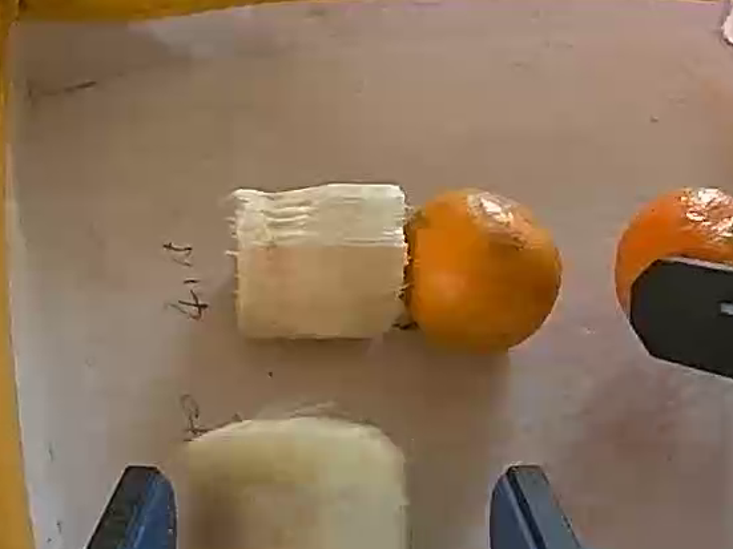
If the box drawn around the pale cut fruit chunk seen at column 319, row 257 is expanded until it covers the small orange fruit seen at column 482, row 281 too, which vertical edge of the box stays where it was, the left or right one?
left
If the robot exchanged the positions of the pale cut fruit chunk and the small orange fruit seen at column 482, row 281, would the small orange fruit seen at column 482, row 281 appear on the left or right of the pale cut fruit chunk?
left
